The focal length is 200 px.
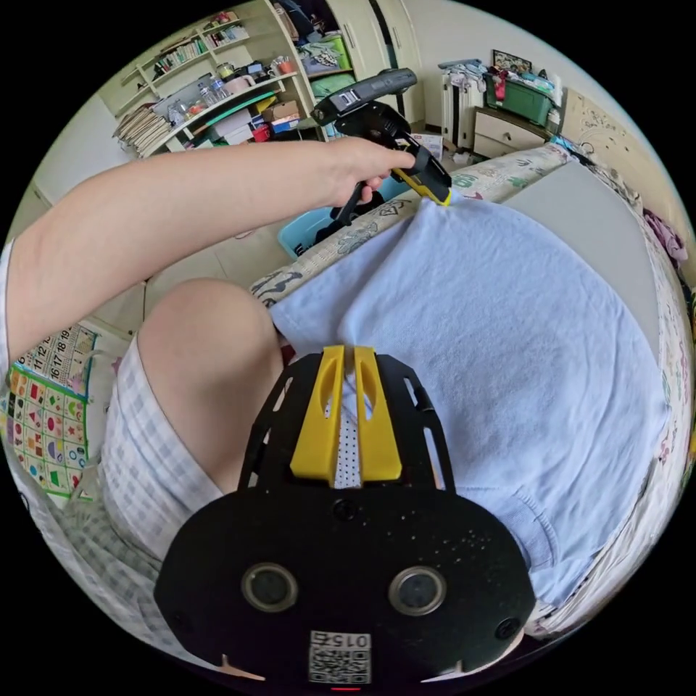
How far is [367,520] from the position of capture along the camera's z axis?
0.042 metres
